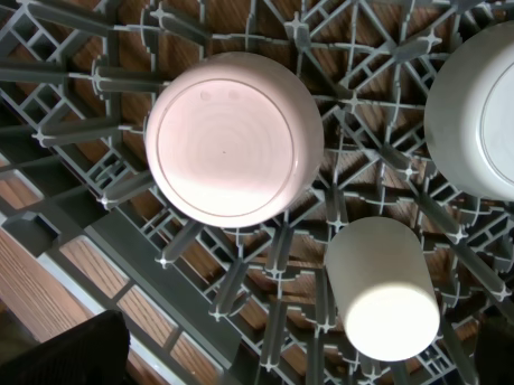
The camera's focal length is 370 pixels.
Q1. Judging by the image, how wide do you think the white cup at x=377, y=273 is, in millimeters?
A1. 59 mm or so.

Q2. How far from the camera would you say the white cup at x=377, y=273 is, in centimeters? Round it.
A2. Roughly 22 cm from the viewpoint.

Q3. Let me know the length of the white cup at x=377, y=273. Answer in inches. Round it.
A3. It comes to about 4 in.

